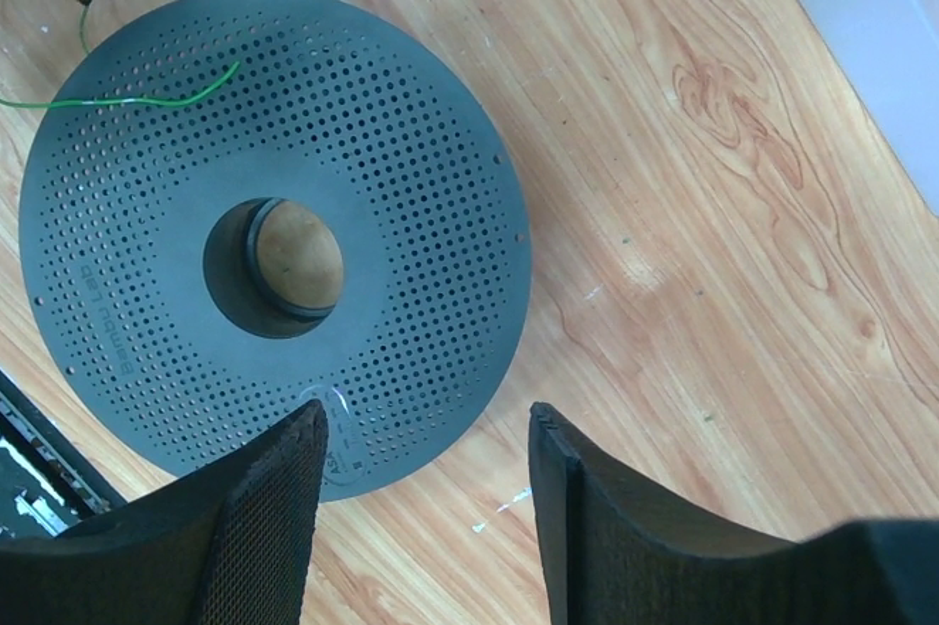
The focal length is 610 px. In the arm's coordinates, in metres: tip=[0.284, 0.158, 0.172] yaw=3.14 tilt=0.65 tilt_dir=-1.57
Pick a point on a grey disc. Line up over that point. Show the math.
Grey disc: at (345, 128)
Spot straight below the gripper: (441, 335)
Gap right in the picture ≈ -0.034 m
Gap up in the picture ≈ 0.078 m
Picture right, in the arm's axes = (cos(yaw), sin(yaw)) = (cos(3.14), sin(3.14)) = (-1.000, 0.002)
Picture up, in the arm's axes = (-sin(yaw), cos(yaw)) = (-0.002, -1.000)
Move = gap right × picture right + gap up × picture up = -0.034 × (-1.000, 0.002) + 0.078 × (-0.002, -1.000) = (0.034, -0.078) m
Goal = tip + move = (0.284, 0.158) + (0.034, -0.078) = (0.318, 0.080) m
Length of the move = √(0.034² + (-0.078)²) = 0.085 m
Lined up before the move (within 0.02 m)? 0.085 ≥ 0.02, so no
